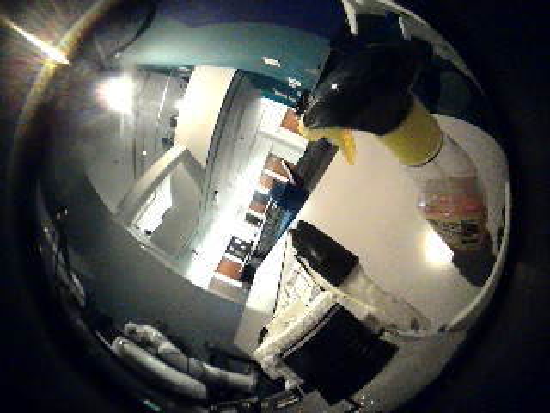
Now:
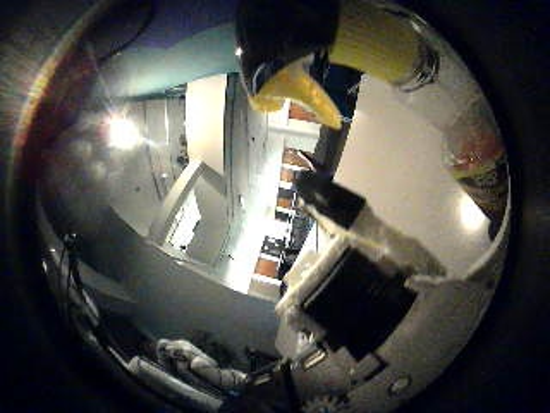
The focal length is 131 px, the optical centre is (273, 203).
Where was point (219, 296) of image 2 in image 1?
[179, 289]
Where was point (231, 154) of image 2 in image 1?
[217, 148]
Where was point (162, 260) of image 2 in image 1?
[127, 242]
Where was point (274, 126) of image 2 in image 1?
[263, 130]
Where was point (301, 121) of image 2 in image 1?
[291, 132]
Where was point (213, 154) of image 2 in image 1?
[199, 143]
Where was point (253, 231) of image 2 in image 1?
[221, 229]
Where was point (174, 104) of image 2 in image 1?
[175, 82]
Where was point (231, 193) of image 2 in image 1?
[208, 187]
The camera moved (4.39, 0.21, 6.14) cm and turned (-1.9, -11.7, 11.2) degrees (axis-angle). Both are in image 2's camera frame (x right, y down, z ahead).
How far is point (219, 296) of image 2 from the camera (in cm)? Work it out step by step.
Match in image 1: (179, 289)
Lens distortion: too large to triangulate
Depth ≈ 182.6 cm
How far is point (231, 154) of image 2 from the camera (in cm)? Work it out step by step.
Match in image 1: (217, 148)
Lens distortion: too large to triangulate
Depth ≈ 353.7 cm
